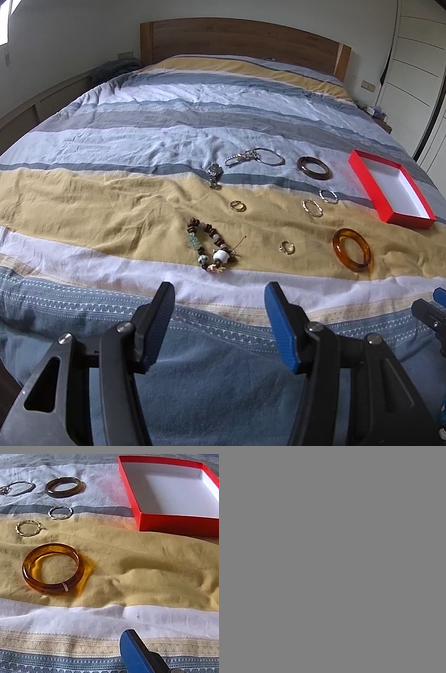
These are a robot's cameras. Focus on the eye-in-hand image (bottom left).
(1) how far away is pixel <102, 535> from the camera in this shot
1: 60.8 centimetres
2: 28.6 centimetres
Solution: 2
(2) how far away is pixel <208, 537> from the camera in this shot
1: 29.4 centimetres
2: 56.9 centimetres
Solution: 1
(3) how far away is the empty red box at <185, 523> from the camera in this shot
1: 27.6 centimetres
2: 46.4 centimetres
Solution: 1
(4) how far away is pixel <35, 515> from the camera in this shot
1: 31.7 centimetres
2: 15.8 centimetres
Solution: 1
